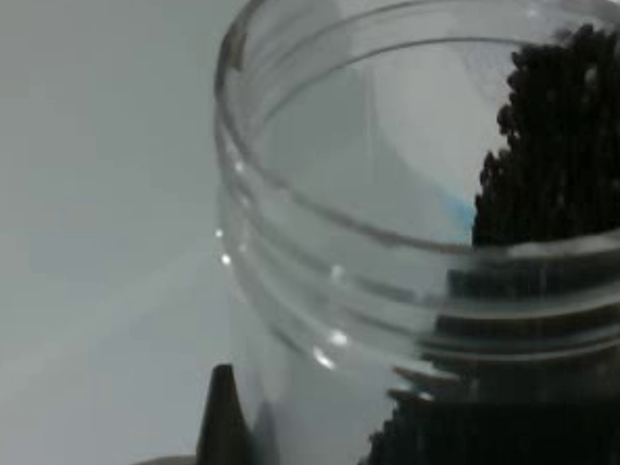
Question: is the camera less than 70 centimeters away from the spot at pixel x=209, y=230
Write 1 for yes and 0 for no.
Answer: 0

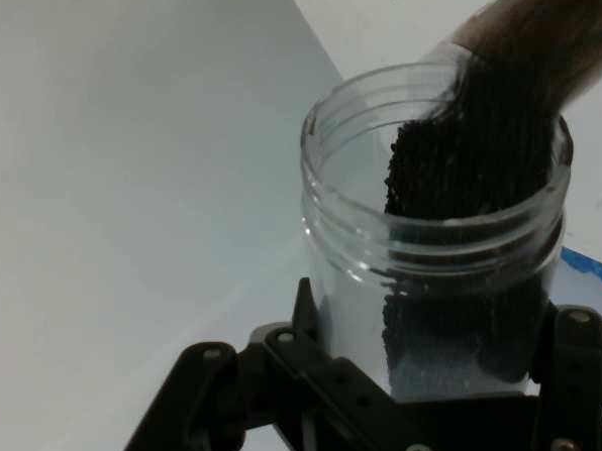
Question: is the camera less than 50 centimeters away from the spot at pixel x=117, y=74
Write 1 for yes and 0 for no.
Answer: 0

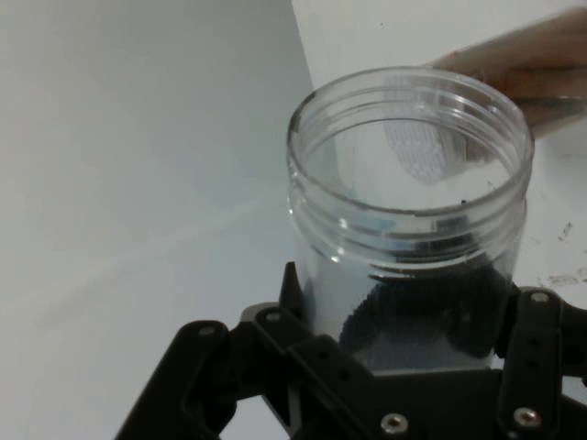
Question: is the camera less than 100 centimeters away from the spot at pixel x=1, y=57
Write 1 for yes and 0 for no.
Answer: 1

